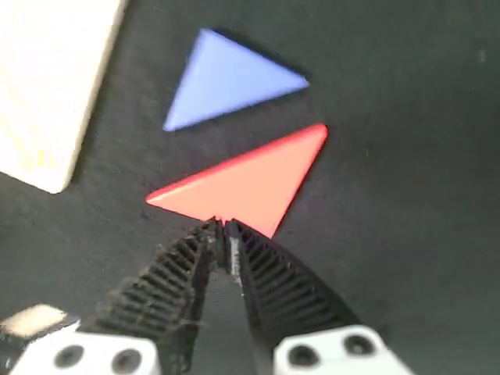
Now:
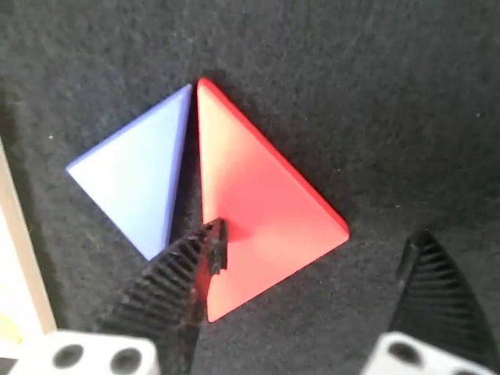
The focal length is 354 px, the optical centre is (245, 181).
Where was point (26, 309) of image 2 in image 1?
[47, 133]
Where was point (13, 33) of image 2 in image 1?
out of view
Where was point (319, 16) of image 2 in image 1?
out of view
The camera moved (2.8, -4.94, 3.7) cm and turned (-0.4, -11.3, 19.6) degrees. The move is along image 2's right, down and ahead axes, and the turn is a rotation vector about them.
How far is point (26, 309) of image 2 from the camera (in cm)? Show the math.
Match in image 1: (47, 133)
Lens distortion: small
Corrected for the turn = (47, 133) rotated by (0.4, 11.3, -19.6) degrees = (125, 187)
Parallax in y = 187 − 309 = -122 px
Pixels from centre = 187 − 181 = 6 px
Depth = (focal length × move down − pixels from centre × move ahead) / parallax = (354 × (-4.94) − 6 × 3.7) / (-122) = (-1748.76 − 22.2) / (-122) = -1770.96 / (-122) = 14.5 cm
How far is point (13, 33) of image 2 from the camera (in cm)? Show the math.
Match in image 1: out of view, so can't triangulate
Depth by eye ≈ 9.8 cm
